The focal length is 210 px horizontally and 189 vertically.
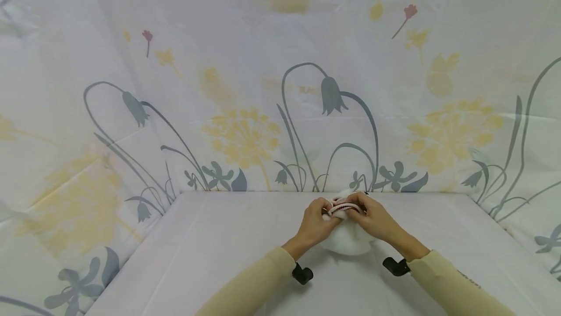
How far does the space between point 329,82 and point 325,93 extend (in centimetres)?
3.1

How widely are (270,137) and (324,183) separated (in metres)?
0.267

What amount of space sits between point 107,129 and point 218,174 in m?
0.356

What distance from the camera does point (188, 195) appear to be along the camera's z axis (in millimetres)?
836

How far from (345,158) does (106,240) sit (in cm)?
68.7

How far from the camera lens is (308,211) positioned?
1.636 ft

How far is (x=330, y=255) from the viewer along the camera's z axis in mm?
542

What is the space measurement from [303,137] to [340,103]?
0.148 m

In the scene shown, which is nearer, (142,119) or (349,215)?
(349,215)

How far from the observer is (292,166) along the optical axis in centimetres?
71.6

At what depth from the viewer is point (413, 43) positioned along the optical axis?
46.8 centimetres

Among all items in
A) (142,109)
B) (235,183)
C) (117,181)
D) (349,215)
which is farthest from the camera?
(235,183)

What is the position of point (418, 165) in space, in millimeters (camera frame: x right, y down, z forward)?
(429, 24, 646)

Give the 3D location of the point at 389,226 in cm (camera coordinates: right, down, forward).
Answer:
(22.5, 15.1, 42.6)

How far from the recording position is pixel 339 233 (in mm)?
522

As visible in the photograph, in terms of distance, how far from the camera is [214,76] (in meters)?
0.582

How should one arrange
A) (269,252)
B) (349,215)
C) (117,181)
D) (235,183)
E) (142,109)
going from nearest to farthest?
(269,252) < (349,215) < (117,181) < (142,109) < (235,183)

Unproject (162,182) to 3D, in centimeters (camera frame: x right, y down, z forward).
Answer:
(-40.5, 9.1, 74.5)

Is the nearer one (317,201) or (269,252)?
(269,252)

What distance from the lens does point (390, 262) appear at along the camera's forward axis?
1.479ft

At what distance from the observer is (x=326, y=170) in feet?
2.338

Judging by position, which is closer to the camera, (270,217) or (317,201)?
(317,201)

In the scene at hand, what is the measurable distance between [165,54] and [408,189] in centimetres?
87.2
